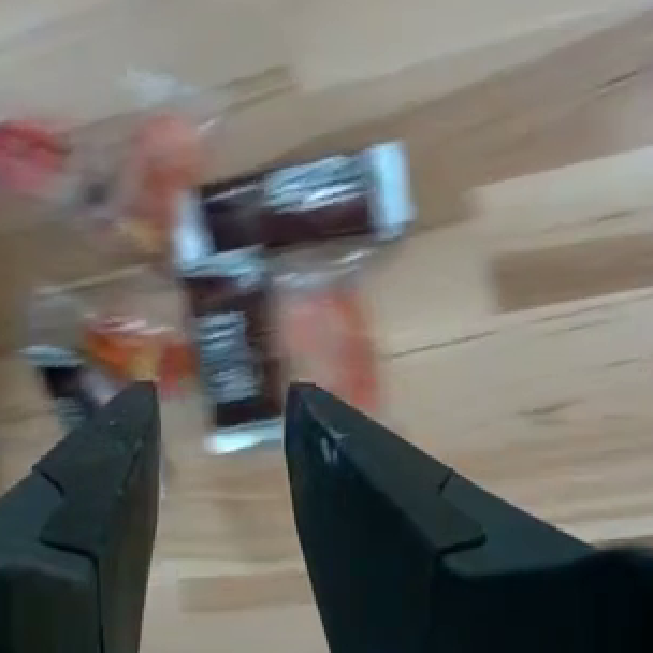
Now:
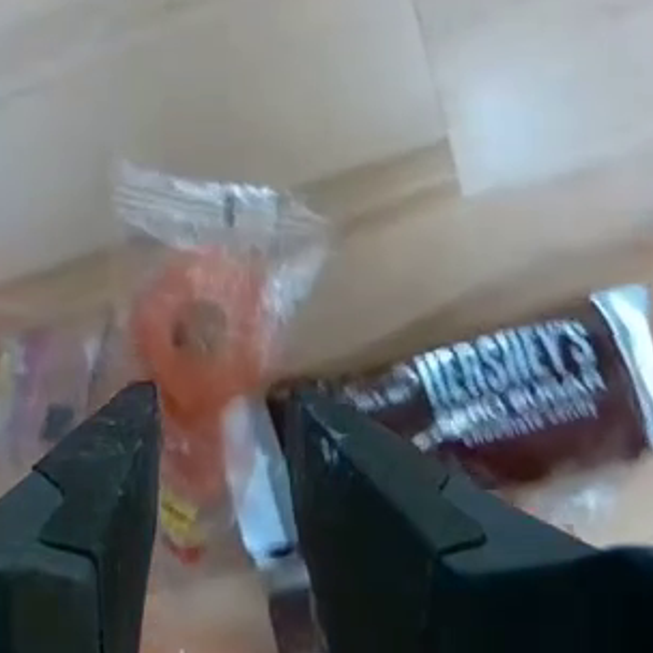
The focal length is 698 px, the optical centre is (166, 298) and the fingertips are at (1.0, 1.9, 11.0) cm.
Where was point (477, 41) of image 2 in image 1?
[306, 15]
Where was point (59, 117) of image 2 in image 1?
[107, 47]
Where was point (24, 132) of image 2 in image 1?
[92, 52]
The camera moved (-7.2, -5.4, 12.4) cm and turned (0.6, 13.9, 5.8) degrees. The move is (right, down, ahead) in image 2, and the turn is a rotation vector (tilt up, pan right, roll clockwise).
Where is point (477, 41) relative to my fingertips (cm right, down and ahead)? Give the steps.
Match in image 1: (306, 15)
Lens distortion: small
Without the rotation = (306, 15) rotated by (-0.6, -13.9, -5.8) degrees = (107, 23)
Disparity in x = 107 - 477 = -370 px
Pixels from centre = 107 - 166 = -59 px
Depth = (focal length · move right - pixels from centre · move ahead) / disparity = (698 · (-7.2) - (-59) · 12.4) / (-370) = (-5025.6 - (-731.6)) / (-370) = -4294 / (-370) = 11.6 cm
Right of the camera = (x - centre x) · depth / focal length = (477 - 166) · 11.6 / 698 = 5.2 cm
Down from the camera = (y - centre y) · depth / focal length = (41 - 298) · 11.6 / 698 = -4.3 cm
From the fingertips = (right, down, depth) - fingertips = (5.2, -4.3, 11.6) - (1.0, 1.9, 11.0) = (4.2, -6.2, 0.6) cm
Between the fingers? no
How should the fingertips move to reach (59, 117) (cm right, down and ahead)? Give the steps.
Match in image 1: (107, 47)
Lens distortion: small
Without the rotation = (107, 47) rotated by (-0.6, -13.9, -5.8) degrees = (-97, 58)
Disparity in x = -97 - 59 = -156 px
Pixels from centre = -97 - 166 = -263 px
Depth = (focal length · move right - pixels from centre · move ahead) / disparity = (698 · (-7.2) - (-263) · 12.4) / (-156) = (-5025.6 - (-3261.2)) / (-156) = -1764.4 / (-156) = 11.3 cm
Right of the camera = (x - centre x) · depth / focal length = (59 - 166) · 11.3 / 698 = -1.7 cm
Down from the camera = (y - centre y) · depth / focal length = (117 - 298) · 11.3 / 698 = -2.9 cm
From the fingertips = (right, down, depth) - fingertips = (-1.7, -2.9, 11.3) - (1.0, 1.9, 11.0) = (-2.7, -4.8, 0.3) cm
Between the fingers? no
